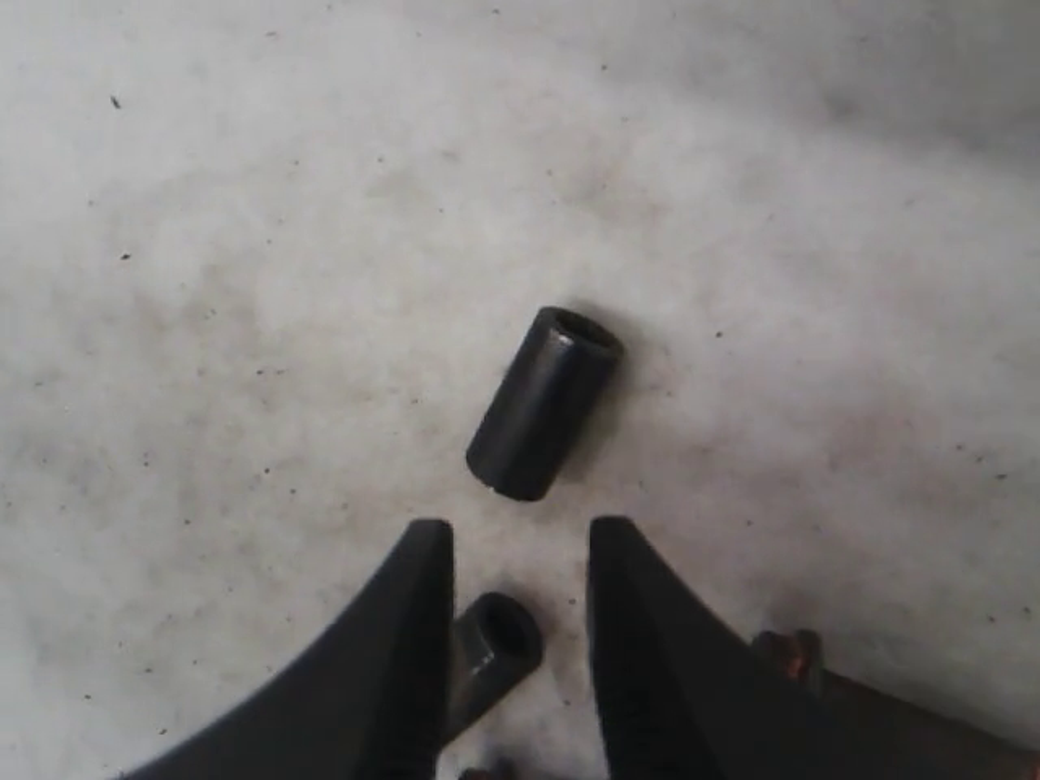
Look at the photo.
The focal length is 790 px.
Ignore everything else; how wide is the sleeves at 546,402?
1.7 centimetres or so.
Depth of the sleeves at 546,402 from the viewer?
Estimated at 14.2 centimetres.
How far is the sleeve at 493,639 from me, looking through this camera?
Roughly 15.6 centimetres.
